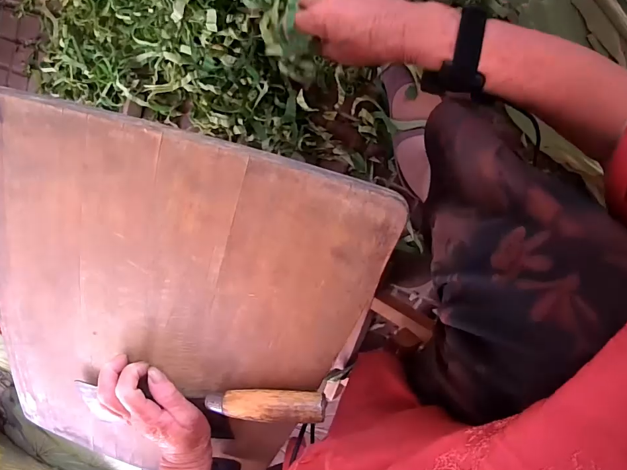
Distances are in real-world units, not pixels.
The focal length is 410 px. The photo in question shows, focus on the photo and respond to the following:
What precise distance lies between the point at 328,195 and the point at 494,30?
17.9cm

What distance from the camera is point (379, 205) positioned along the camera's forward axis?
262 mm

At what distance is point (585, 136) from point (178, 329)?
35.4cm

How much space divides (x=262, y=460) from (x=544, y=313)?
0.380m

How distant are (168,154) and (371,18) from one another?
190mm

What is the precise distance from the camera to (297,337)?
316 millimetres

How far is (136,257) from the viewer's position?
280 millimetres

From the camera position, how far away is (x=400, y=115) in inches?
18.40

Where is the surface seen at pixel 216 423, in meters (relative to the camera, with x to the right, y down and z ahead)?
(-0.093, 0.197, 0.381)

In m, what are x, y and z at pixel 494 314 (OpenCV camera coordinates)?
(0.083, 0.036, 0.170)

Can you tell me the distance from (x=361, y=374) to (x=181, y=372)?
0.193m

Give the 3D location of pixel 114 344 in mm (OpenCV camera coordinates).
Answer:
(-175, 103, 327)

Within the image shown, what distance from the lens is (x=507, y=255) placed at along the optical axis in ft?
0.612

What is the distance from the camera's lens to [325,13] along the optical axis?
0.296 m

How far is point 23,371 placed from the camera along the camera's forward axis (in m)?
0.365

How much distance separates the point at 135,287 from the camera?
294 millimetres

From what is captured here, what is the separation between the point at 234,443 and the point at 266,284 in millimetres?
227

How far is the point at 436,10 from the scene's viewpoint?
271mm
